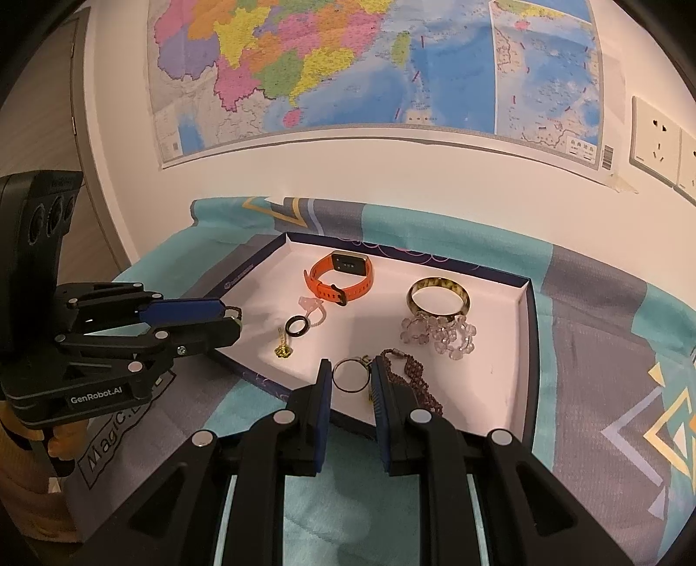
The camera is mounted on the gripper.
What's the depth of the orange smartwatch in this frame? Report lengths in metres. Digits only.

0.291

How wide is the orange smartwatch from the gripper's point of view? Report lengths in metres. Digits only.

0.069

